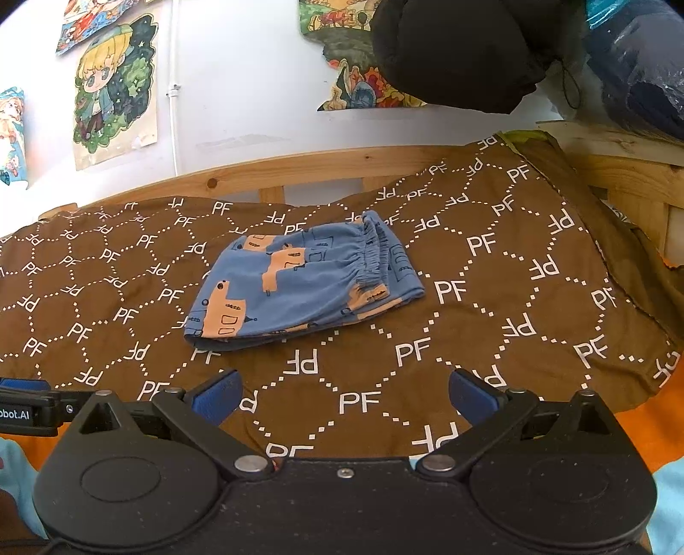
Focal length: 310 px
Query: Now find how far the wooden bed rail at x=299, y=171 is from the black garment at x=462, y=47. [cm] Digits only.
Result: 34.9
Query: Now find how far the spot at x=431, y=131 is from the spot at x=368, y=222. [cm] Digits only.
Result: 38.3
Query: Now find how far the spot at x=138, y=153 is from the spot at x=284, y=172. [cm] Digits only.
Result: 35.7
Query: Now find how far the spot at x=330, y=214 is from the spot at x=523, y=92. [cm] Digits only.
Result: 34.4
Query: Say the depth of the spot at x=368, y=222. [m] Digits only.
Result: 0.338
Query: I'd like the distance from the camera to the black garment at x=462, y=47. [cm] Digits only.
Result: 28.2
